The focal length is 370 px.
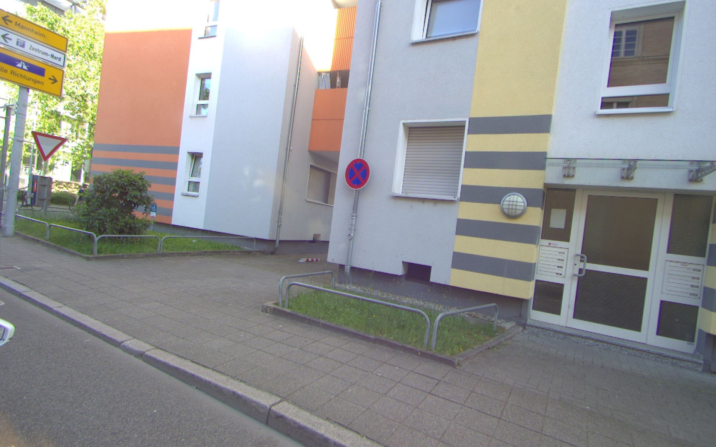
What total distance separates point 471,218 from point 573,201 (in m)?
1.57

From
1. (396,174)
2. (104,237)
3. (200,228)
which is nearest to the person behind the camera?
(396,174)

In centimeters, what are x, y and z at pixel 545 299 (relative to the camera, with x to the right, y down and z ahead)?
(301, 102, 595)

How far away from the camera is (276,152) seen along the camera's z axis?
11830mm

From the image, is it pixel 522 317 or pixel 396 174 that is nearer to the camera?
pixel 522 317

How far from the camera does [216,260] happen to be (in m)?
9.66

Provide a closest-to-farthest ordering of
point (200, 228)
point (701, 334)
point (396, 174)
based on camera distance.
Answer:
1. point (701, 334)
2. point (396, 174)
3. point (200, 228)

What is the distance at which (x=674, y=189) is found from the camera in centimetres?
492

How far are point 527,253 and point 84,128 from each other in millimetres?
43030

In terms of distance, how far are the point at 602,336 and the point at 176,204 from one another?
13.5 meters

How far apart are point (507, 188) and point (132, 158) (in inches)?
581

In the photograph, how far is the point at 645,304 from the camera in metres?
5.22

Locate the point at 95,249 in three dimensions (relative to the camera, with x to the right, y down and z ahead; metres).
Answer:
(-5.79, 0.32, 8.05)

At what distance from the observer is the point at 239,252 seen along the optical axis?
1117cm

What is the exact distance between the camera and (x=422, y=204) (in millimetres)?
6631

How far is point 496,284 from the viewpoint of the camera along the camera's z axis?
19.5ft

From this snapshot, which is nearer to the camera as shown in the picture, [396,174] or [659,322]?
[659,322]

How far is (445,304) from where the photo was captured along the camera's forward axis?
6.44 metres

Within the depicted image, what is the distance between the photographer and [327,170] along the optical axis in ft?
48.0

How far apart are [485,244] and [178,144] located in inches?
480

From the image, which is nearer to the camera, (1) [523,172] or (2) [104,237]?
(1) [523,172]

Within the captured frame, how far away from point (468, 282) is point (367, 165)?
2.76 m

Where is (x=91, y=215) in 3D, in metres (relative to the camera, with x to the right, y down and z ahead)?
(-6.62, -0.44, 9.09)
